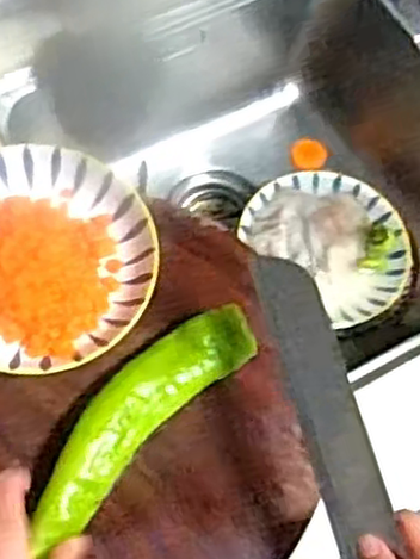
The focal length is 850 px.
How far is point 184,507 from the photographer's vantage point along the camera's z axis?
1.882 feet

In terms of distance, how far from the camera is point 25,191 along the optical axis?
0.628m

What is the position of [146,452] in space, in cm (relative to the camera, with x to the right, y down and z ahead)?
(-4.4, 11.7, 58.0)

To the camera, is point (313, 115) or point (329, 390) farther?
point (313, 115)

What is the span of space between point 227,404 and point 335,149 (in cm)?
46.3

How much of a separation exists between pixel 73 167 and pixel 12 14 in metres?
0.205

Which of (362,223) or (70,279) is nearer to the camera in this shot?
(70,279)

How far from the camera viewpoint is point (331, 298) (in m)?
0.885

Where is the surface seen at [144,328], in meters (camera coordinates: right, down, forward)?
(-0.047, 0.035, 0.609)

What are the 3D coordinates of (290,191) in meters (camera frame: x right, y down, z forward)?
(0.084, -0.094, 0.917)

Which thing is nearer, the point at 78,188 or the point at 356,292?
the point at 78,188

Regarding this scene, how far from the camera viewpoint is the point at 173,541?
1.850 ft

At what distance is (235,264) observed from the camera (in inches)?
24.83

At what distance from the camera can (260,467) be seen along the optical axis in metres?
0.588

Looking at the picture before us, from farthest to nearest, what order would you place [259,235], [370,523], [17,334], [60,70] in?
1. [259,235]
2. [60,70]
3. [17,334]
4. [370,523]

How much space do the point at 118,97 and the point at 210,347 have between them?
351 mm

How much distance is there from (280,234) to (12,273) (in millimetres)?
363

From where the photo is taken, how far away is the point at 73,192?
24.86 inches

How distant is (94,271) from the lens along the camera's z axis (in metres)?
0.603

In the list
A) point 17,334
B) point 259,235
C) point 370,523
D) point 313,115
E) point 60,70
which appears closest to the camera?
point 370,523

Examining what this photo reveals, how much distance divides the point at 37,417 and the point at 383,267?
1.444 feet

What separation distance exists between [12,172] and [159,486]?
25.1cm

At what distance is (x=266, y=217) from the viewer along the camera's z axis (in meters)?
0.890
